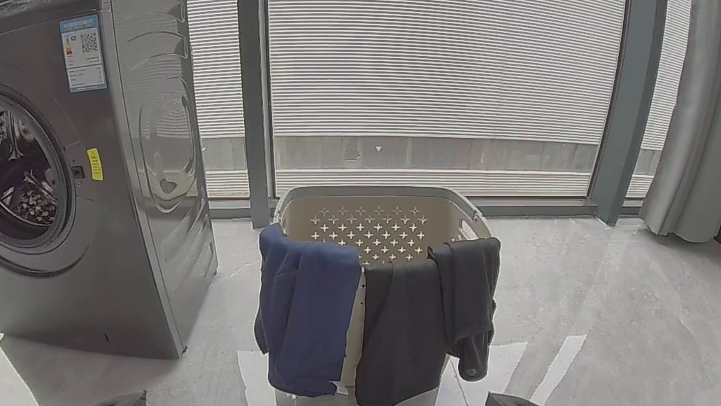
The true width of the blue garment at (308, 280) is 0.15 metres.
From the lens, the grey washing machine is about 0.48 metres away.
